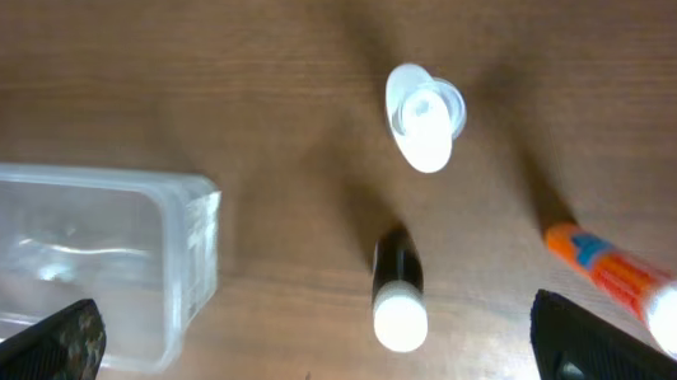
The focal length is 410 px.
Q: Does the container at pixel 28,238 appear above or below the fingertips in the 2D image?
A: above
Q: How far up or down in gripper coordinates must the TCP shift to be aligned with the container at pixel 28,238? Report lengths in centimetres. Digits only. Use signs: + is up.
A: -16.0
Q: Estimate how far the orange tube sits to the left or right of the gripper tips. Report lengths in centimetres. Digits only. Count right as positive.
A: 17.6
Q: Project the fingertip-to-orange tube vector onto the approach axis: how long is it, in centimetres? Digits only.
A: 10.9
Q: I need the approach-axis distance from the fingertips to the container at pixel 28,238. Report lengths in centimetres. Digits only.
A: 27.1
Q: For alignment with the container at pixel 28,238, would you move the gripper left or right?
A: left
